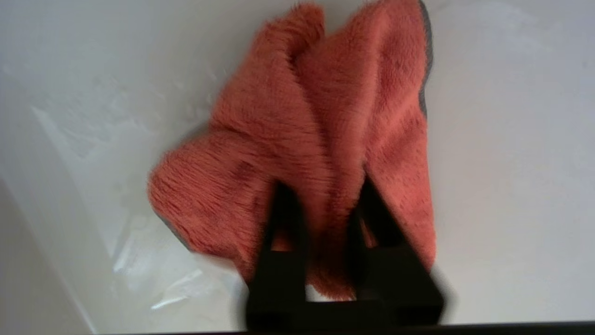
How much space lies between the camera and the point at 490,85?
166 mm

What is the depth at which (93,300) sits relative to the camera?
0.582ft

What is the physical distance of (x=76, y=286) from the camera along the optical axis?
0.174 meters

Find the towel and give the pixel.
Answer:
[279,140]

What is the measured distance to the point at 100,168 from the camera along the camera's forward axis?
157 mm

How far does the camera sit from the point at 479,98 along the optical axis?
0.549 feet

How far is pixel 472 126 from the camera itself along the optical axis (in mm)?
171

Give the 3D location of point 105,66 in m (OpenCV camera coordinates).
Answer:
(-0.094, -0.049, 0.144)

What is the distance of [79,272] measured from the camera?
0.172 m

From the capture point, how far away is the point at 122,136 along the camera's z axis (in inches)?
6.05

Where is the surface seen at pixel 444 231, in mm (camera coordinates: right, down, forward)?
(89, 39, 183)
